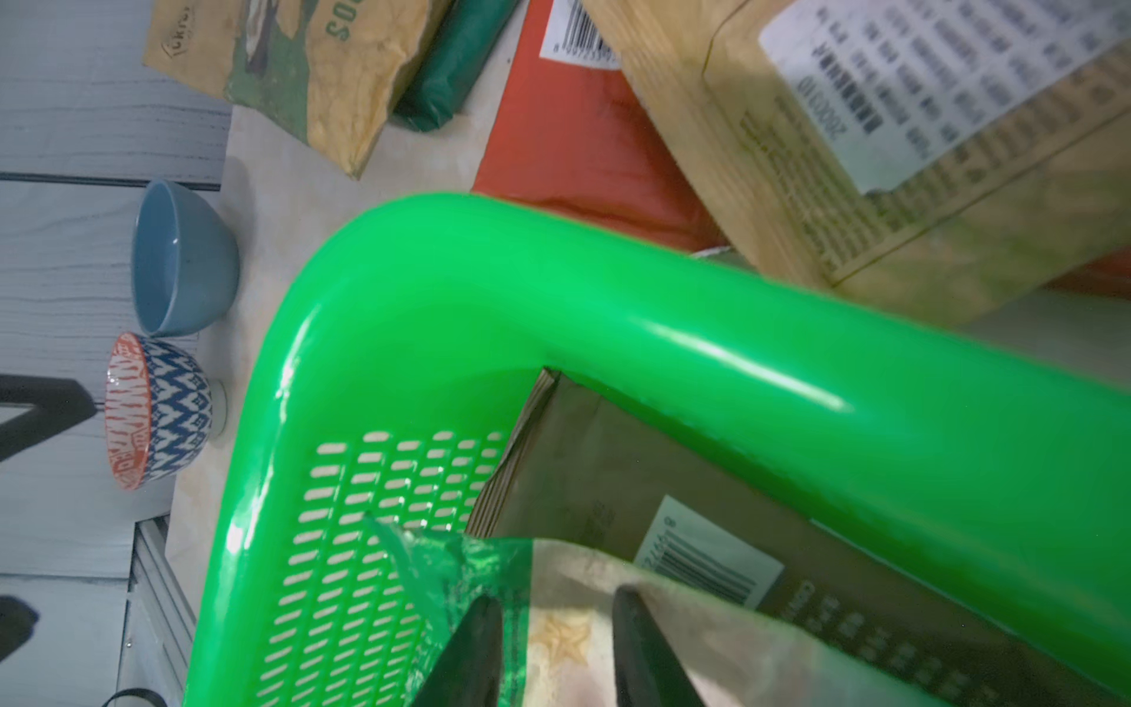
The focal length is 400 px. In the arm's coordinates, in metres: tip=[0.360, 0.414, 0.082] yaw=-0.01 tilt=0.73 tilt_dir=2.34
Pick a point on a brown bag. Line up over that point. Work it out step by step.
Brown bag: pixel (613, 466)
Spot straight below the gripper: (560, 603)
Error right in the picture: about 0.005 m
Error up in the picture: about 0.028 m
Picture right, in the arm's axes = (cos(yaw), sin(yaw)) = (cos(-0.01), sin(-0.01)) = (1.000, -0.010)
Picture up, in the arm's axes = (-sin(yaw), cos(yaw)) = (0.010, 1.000)
Move = error right * picture right + error up * picture up = 0.005 * (1.000, -0.010) + 0.028 * (0.010, 1.000) = (0.005, 0.028) m
New position = tip + move = (0.360, 0.414) + (0.005, 0.028) = (0.365, 0.442) m
Length of the move = sqrt(0.005^2 + 0.028^2) = 0.028 m
Lined up before moving (within 0.02 m)? 0.028 >= 0.02, so no
